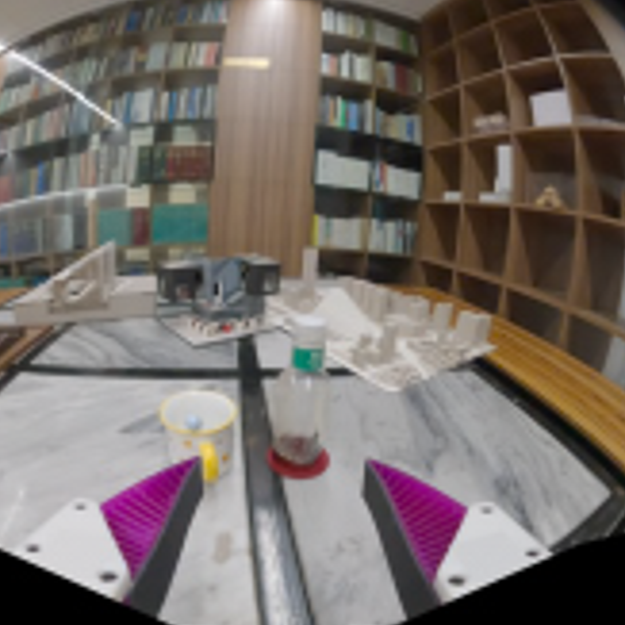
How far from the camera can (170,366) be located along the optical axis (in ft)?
2.290

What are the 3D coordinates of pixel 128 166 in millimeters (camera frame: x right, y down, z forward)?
(-1344, -1128, 2067)

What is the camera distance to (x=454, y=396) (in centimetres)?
66.8

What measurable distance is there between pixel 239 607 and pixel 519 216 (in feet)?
7.195

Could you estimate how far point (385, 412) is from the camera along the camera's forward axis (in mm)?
599

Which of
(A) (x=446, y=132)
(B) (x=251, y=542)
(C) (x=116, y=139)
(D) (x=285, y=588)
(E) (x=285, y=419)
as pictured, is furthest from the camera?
(A) (x=446, y=132)

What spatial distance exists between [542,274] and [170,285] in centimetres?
234.5

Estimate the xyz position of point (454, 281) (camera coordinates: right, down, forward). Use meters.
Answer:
(1.058, -0.240, 2.338)

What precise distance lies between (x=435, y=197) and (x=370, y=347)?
2.267 meters

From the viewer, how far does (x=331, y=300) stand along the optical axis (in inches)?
42.78

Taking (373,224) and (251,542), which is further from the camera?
(373,224)

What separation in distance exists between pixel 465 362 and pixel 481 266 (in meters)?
1.817

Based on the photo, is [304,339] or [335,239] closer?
[304,339]

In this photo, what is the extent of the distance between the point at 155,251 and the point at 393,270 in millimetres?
2102

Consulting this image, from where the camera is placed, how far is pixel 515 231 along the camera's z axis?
68.00 inches

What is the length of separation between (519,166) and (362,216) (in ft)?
4.607

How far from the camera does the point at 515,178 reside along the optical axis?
1621 millimetres

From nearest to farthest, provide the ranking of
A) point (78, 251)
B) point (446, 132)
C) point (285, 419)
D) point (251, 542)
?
1. point (251, 542)
2. point (285, 419)
3. point (78, 251)
4. point (446, 132)

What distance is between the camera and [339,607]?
0.733ft

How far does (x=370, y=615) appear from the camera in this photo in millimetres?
214

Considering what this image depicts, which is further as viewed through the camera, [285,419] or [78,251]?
[78,251]

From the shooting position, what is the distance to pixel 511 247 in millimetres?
1762

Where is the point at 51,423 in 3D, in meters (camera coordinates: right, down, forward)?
(-0.445, 0.185, 0.421)
